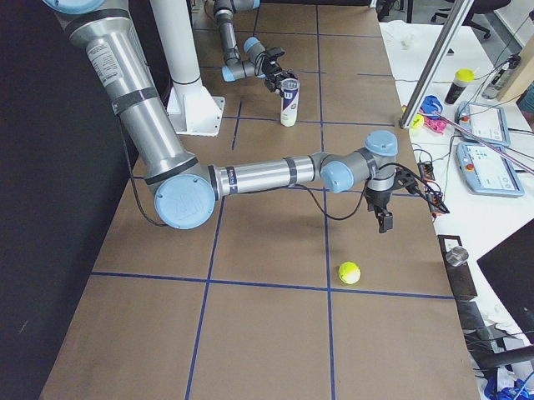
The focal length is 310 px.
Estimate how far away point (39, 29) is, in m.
0.810
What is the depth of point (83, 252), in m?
1.142
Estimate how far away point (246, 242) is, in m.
1.101
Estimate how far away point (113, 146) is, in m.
1.287
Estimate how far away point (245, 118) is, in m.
1.477
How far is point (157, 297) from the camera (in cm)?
98.7
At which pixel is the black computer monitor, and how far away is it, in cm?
(509, 267), 88.4 cm
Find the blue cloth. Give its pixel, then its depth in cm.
(431, 104), 167.8 cm
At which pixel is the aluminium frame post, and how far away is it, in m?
(455, 23), 1.039 m
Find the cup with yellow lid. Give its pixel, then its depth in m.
(462, 77), 1.561 m
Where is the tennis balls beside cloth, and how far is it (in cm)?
(418, 121), 155.1 cm
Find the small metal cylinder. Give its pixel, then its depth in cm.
(455, 257), 108.1 cm
